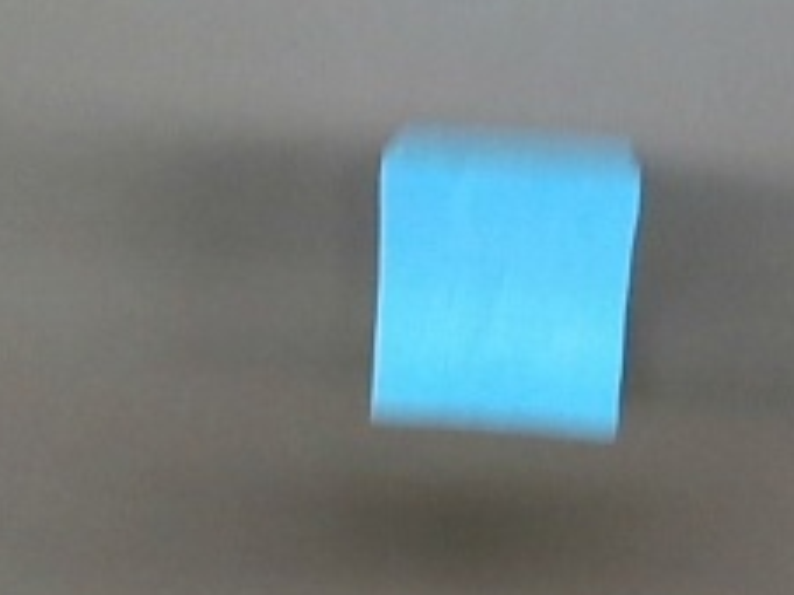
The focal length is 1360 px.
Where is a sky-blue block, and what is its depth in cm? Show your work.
Pixel: (508, 229)
Opposite edges: (380, 276), (628, 290)
Span in pixels = √((628 − 380)² + (290 − 276)²) = 248 px
Actual span ≈ 5.5 cm
Depth = focal length × actual span / span in pixels = 1360 × 5.5 / 248 = 30.2 cm
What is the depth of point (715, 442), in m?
0.378
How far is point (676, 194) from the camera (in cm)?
35.7
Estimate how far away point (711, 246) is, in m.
0.361
